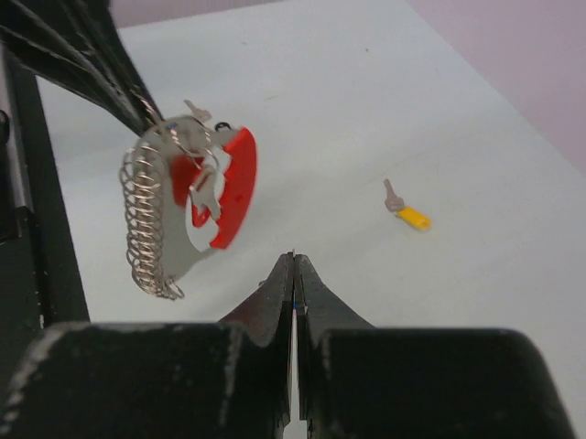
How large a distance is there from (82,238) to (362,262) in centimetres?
33.1

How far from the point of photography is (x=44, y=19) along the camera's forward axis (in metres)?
0.145

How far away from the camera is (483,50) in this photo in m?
0.618

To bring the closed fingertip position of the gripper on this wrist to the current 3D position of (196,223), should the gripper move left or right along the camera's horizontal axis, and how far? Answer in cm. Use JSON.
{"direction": "left", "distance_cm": 6.6}

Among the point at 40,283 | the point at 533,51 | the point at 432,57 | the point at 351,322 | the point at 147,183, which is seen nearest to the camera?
the point at 351,322

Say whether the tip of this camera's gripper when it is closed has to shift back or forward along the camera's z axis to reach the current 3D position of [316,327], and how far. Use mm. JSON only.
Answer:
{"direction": "back", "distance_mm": 74}

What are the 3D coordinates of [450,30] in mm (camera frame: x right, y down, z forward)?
(286, -358, 664)

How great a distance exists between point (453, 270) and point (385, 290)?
96 millimetres

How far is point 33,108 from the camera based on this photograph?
1.649 feet

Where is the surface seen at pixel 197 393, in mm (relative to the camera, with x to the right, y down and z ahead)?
(-9, 15, 31)

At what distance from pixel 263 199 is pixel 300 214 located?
52mm

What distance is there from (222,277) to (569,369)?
40.4cm

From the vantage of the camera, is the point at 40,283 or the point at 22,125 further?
the point at 22,125

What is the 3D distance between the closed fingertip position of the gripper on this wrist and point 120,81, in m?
0.116

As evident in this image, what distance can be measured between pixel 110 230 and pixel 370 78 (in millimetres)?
467

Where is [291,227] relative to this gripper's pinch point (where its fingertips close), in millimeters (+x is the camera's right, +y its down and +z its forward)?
(-6, -10, 300)

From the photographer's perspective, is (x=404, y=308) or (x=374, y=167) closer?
(x=404, y=308)

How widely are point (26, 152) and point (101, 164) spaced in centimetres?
10.1

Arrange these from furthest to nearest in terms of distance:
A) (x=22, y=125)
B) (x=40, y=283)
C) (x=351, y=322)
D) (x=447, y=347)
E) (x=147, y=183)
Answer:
(x=22, y=125) → (x=40, y=283) → (x=147, y=183) → (x=351, y=322) → (x=447, y=347)

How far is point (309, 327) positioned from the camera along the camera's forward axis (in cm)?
7.7

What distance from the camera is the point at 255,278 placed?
413mm

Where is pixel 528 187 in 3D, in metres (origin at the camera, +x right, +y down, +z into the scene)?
(0.341, -0.051, 0.522)

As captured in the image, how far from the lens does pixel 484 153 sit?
1.796 feet

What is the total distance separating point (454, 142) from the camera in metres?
0.552

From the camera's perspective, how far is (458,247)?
18.12 inches

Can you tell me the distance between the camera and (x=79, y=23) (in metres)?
0.151

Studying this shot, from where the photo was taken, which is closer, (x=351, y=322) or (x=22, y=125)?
(x=351, y=322)
